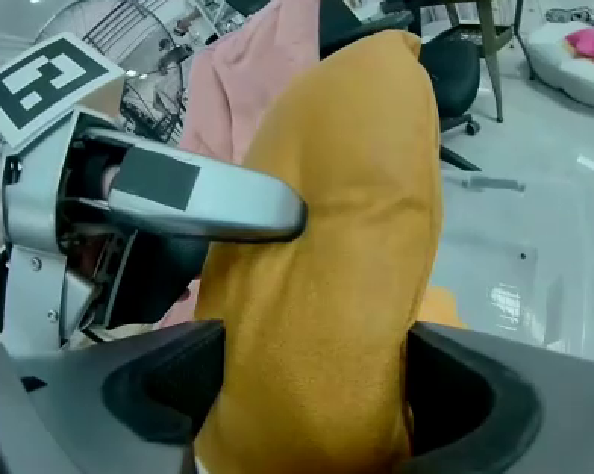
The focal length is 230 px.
Q1. Give me the depth of the surface at column 250, row 220. I need it in inches. Number only.
A1. 3.2

Q2. What is the depth value of the surface at column 250, row 85, in inches? Number only.
A2. 20.4

Q3. What's the distance to the surface at column 123, row 79 from the camera position, in inches? Number only.
A3. 3.2

Q4. How much farther from the camera is the surface at column 503, row 97 than the surface at column 249, row 106, in inches? Number only.
A4. 10.1

Q5. what is distance of the surface at column 111, row 164 to the camera
I need it in inches. Number only.
A5. 3.1

Q6. Compute the depth of the surface at column 268, row 88 in camera coordinates. I need it in inches. Number only.
A6. 19.1

